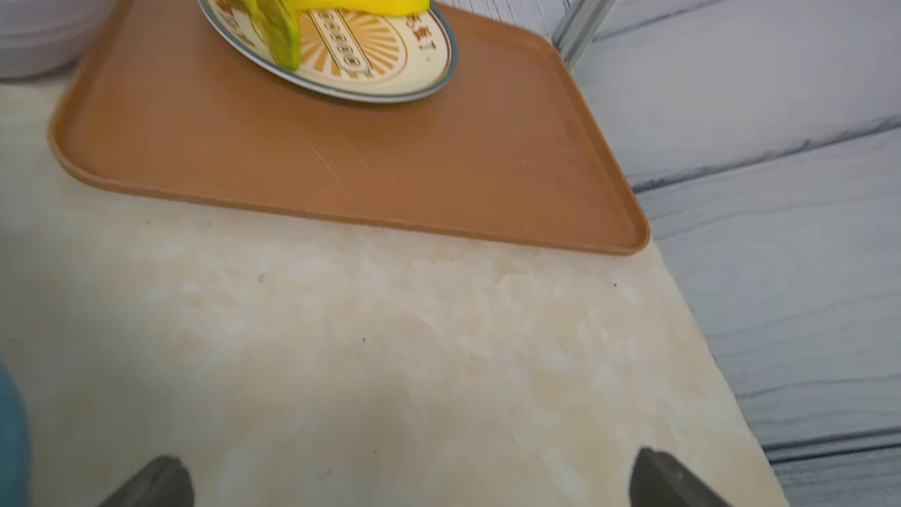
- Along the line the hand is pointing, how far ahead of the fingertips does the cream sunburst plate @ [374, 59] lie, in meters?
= 0.292
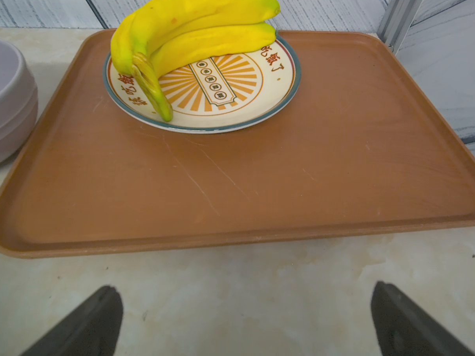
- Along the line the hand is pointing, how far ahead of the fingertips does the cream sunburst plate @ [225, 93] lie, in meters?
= 0.198
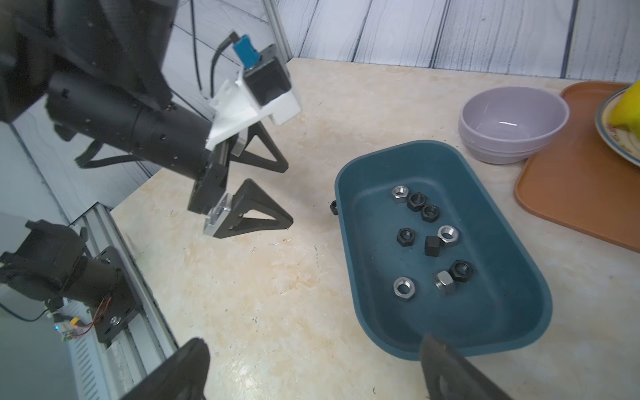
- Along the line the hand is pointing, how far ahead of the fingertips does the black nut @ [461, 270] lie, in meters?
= 0.146
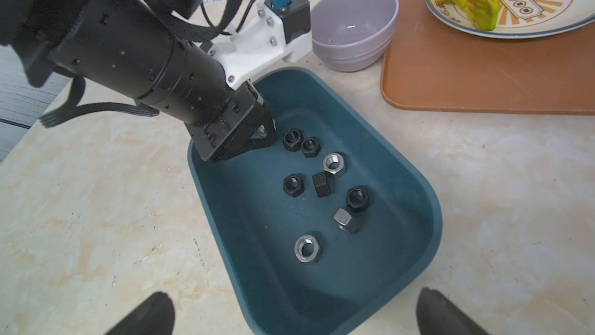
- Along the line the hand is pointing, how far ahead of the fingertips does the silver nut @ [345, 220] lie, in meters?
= 0.125
